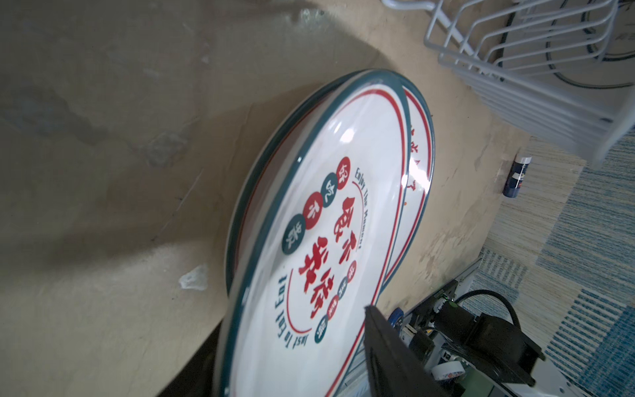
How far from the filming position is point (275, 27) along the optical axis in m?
0.108

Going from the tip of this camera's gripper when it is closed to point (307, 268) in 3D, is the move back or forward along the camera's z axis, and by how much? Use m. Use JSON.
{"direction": "forward", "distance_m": 0.037}

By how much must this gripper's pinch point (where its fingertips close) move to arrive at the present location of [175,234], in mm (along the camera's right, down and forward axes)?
(-64, -31, 17)

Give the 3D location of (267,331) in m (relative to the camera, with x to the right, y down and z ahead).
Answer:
(-0.019, 0.066, 0.113)

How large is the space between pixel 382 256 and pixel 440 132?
0.478 feet

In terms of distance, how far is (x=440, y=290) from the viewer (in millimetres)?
478

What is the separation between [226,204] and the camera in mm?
122

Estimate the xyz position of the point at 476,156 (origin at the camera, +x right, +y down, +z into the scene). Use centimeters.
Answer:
(26.7, -5.2, 34.5)

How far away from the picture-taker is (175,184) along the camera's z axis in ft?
0.341

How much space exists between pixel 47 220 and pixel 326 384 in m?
0.215

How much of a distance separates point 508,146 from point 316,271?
51.0cm

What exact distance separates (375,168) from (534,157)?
0.677 meters

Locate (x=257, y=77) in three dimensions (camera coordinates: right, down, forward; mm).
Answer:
(-23, -53, 111)

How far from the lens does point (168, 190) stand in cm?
10.3

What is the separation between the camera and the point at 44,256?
3.38 inches

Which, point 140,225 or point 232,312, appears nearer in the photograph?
point 232,312

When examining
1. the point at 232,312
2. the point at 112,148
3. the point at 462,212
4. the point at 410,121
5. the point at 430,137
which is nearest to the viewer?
the point at 232,312

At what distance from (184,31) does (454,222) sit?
1.457 ft

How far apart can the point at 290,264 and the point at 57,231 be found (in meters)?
0.095

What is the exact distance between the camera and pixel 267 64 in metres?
0.111

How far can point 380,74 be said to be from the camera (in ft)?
0.373

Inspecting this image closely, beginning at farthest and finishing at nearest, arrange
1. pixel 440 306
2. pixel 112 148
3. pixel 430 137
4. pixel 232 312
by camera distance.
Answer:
pixel 440 306 → pixel 430 137 → pixel 112 148 → pixel 232 312

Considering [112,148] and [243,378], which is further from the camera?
[112,148]

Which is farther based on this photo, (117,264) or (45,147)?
(117,264)

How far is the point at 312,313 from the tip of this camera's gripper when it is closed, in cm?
6.0

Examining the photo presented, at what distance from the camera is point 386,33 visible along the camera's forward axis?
5.97 inches

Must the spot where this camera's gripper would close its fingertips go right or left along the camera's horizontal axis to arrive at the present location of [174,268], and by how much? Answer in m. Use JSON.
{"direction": "left", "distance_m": 0.068}
